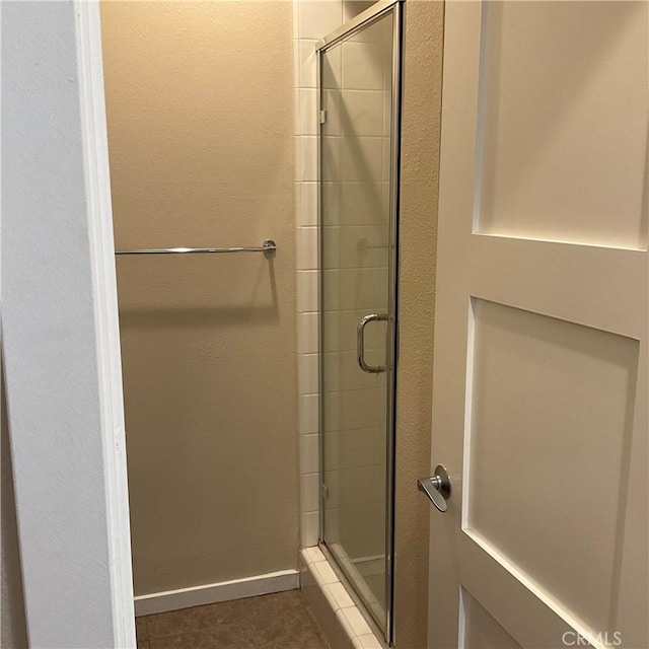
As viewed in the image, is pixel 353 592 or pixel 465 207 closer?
pixel 465 207

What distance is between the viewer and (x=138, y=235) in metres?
2.18

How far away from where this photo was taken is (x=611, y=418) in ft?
2.78

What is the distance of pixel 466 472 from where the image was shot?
120 cm

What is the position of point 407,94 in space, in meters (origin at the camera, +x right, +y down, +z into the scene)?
(0.19, -0.51, 1.54)

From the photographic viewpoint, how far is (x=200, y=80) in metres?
2.13

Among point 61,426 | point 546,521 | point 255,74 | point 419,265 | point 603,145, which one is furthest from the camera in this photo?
point 255,74

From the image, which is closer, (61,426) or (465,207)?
(61,426)

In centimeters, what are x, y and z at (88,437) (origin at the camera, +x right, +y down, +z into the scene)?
(-16, 8, 48)

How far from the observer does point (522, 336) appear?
1.02m

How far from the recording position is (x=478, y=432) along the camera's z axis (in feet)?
3.83

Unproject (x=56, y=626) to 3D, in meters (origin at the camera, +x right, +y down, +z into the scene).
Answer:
(-0.19, 0.22, 0.49)

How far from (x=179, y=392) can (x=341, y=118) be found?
103cm

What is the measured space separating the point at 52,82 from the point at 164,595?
2.29m

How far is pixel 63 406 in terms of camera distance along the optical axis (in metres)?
0.47

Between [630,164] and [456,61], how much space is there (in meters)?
0.46

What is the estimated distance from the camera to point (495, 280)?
3.51ft

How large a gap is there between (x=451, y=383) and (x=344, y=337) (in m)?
0.95

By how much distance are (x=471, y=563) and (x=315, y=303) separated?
4.20 ft

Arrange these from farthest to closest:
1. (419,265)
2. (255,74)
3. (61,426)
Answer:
(255,74) > (419,265) > (61,426)

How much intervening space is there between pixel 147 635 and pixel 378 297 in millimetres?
1379

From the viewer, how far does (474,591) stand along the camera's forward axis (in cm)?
118

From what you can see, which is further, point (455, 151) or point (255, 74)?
point (255, 74)
